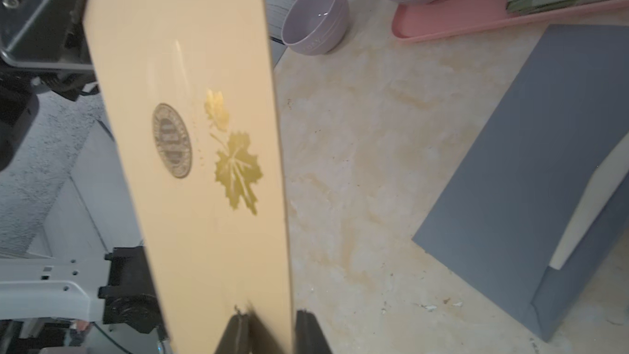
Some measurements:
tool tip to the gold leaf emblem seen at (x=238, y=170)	2 inches.
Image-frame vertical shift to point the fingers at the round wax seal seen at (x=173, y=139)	Up.
